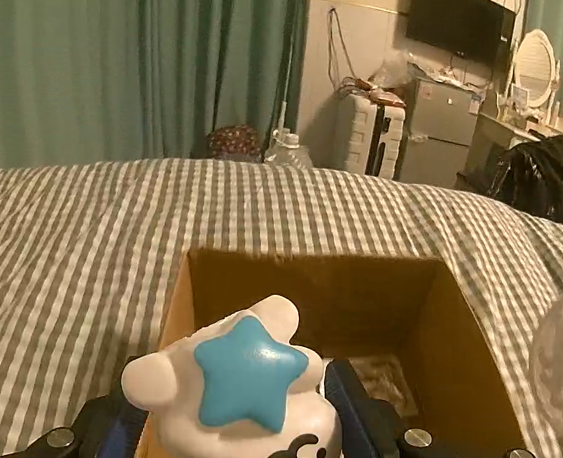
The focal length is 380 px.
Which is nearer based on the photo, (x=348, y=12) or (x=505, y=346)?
(x=505, y=346)

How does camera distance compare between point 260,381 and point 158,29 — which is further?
point 158,29

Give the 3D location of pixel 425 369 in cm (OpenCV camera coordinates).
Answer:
(13.0, 11.9, 30.0)

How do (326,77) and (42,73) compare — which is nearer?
(42,73)

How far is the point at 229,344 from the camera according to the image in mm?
82

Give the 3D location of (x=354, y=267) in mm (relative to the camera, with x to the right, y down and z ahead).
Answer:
(59, 30, 301)

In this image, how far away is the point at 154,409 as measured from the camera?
0.076m

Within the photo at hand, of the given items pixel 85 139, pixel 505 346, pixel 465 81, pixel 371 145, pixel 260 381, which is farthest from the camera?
pixel 465 81

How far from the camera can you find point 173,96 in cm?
212.4

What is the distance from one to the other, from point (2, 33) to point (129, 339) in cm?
92.7

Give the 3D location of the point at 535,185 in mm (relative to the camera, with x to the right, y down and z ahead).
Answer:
(974, -191, 1199)

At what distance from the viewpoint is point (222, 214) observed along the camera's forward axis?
1.619 feet

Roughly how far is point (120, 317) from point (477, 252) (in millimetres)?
462

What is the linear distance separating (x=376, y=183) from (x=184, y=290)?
435mm

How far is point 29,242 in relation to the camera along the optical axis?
0.404 m

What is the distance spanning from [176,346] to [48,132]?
48.67 inches

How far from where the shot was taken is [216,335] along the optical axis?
0.275 feet

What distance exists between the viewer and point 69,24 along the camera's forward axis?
103.9 cm

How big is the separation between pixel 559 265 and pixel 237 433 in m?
0.627

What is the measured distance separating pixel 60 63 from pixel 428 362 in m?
1.323

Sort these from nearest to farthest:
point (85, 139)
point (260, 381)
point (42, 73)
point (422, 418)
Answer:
point (260, 381) → point (422, 418) → point (42, 73) → point (85, 139)

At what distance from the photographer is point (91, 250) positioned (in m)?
0.402

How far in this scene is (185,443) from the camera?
7.4 centimetres
